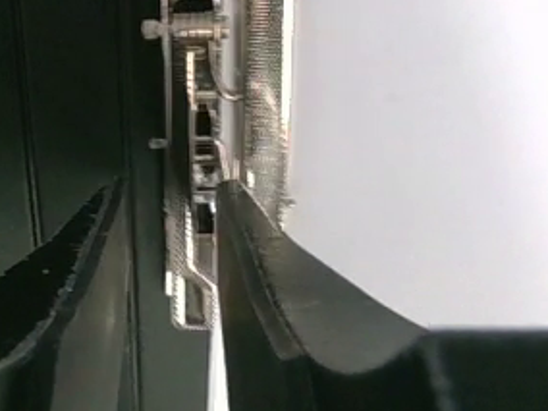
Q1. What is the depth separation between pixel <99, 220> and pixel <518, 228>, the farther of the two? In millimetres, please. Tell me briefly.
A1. Around 79 mm, I think.

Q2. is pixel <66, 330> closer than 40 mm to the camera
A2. nope

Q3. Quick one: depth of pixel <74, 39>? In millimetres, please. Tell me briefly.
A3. Estimated at 145 mm.

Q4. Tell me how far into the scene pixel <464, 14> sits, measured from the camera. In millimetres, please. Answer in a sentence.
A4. The camera is 161 mm from pixel <464, 14>.

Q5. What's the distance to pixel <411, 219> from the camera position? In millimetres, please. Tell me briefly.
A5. Close to 187 mm.

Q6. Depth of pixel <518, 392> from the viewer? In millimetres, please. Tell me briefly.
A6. 36 mm from the camera.

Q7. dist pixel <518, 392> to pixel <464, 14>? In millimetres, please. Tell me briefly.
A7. Estimated: 138 mm.

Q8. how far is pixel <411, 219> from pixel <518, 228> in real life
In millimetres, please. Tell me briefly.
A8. About 29 mm, straight-line.

